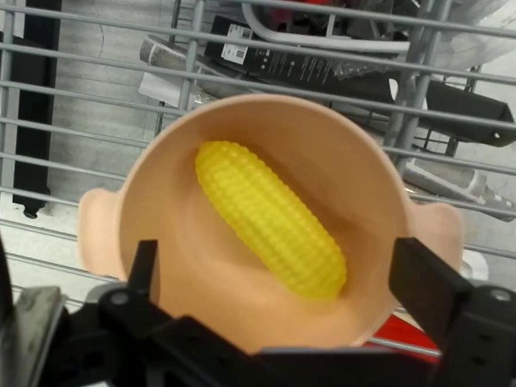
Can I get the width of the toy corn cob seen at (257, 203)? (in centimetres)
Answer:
Close to 3.1 cm.
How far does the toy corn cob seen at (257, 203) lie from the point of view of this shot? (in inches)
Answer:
I'd say 7.4 in.
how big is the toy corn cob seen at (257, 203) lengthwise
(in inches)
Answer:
3.6 in end to end.
